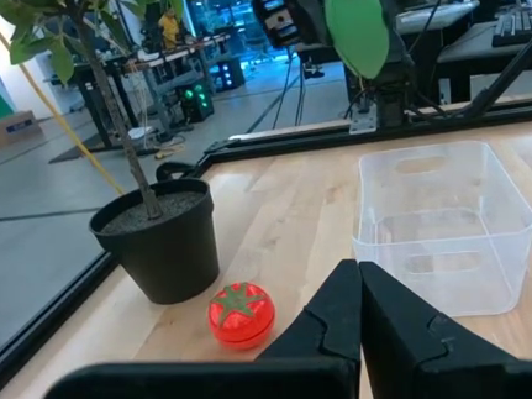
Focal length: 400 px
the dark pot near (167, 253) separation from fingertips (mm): 311
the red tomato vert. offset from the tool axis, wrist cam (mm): down 130
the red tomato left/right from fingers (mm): left 78
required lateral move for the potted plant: left
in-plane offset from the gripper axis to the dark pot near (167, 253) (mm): left 160; down 109
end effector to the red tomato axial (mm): 177
